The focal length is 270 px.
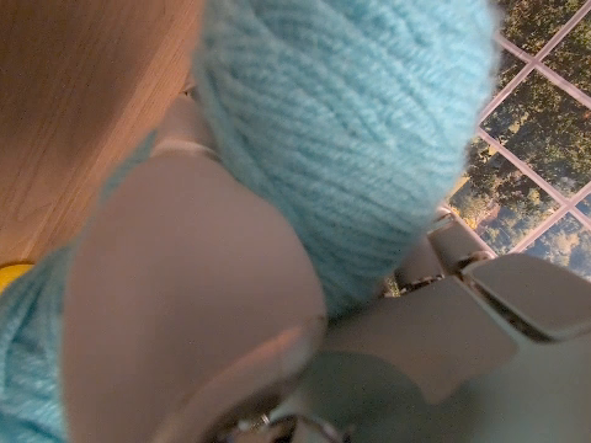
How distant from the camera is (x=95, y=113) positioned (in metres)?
0.367

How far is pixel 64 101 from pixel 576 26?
74.3cm

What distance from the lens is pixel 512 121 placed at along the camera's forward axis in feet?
1.474

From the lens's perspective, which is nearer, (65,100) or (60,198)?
(65,100)

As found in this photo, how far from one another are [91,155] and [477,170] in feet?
1.986

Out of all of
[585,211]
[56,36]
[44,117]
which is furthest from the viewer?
[585,211]

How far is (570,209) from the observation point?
40.1 cm

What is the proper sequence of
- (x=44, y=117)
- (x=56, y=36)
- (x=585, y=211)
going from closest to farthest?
(x=56, y=36) → (x=44, y=117) → (x=585, y=211)

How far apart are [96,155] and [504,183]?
0.637 meters

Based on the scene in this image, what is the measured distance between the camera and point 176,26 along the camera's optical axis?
0.350m

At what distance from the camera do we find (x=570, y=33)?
41.2cm

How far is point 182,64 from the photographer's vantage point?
0.387 meters

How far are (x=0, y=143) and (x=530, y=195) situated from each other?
2.365ft

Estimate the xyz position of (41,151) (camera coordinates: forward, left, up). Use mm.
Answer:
(362, 295, 74)

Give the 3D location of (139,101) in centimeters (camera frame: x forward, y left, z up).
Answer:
(38.9, 20.0, 14.4)

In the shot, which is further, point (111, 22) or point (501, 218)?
point (501, 218)

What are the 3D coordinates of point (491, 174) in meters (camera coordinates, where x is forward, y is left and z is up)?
(0.458, -0.355, 0.079)

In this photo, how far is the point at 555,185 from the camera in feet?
1.353

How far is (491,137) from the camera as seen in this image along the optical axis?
463 mm

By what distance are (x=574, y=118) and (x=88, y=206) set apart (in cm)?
78.7

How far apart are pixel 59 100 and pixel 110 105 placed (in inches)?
1.84

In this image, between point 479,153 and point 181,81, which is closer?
point 181,81

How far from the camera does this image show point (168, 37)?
0.354m
